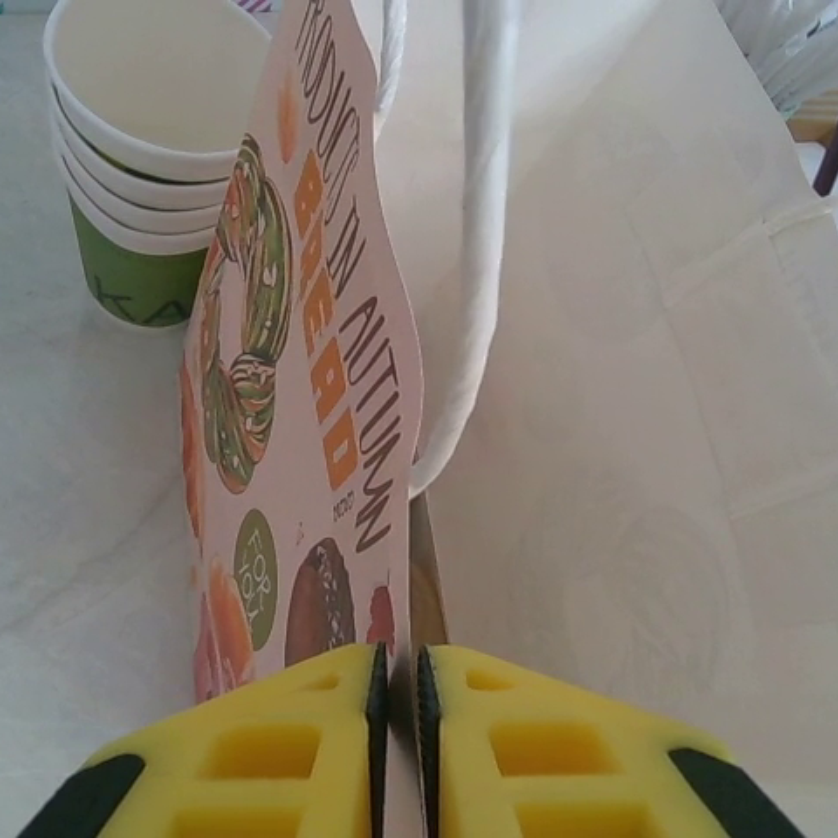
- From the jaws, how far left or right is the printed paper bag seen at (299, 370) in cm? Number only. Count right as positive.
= -2.1
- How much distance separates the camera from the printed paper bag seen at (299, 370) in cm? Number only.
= 14.5
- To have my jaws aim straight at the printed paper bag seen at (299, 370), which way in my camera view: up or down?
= up
